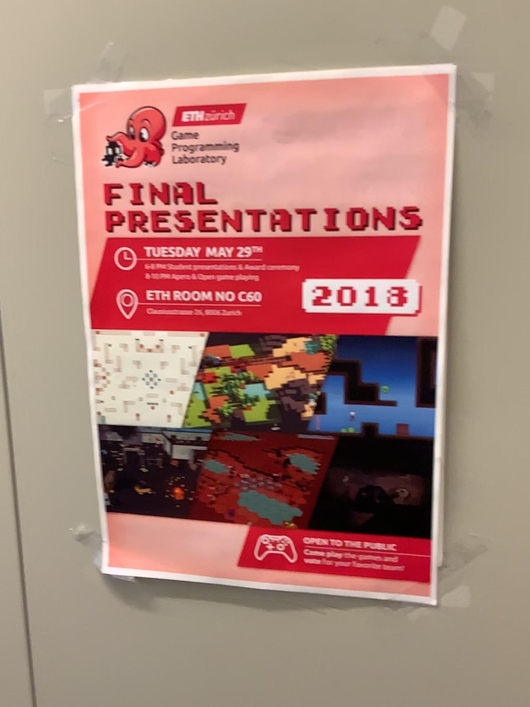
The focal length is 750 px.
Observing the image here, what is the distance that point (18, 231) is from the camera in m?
0.65

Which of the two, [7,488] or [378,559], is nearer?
[378,559]

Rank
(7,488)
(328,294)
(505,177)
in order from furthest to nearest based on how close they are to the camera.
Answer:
(7,488), (328,294), (505,177)

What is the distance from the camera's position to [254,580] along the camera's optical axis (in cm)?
65

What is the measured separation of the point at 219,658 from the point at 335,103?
489 mm

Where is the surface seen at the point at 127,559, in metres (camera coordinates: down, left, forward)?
(0.19, 0.12, 0.68)

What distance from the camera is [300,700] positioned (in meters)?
0.67

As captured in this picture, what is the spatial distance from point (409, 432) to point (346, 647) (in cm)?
21

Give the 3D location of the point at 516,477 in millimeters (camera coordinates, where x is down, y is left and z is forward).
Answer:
(98, -197, 586)

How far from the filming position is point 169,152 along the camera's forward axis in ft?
1.96

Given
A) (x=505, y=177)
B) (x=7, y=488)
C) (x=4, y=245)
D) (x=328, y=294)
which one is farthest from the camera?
(x=7, y=488)

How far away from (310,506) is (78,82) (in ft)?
1.29

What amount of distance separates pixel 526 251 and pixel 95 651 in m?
0.53

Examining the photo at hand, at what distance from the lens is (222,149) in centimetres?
59

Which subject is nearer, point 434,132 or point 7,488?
point 434,132

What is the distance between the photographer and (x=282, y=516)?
0.63 meters

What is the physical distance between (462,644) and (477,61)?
46 centimetres

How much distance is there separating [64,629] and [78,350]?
277mm

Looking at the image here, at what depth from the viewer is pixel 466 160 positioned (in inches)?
21.8

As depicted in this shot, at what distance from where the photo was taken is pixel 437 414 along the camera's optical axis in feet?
1.93

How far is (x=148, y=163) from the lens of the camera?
60 cm

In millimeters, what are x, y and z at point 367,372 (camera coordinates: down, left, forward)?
(15, -81, 589)

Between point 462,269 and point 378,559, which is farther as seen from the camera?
point 378,559
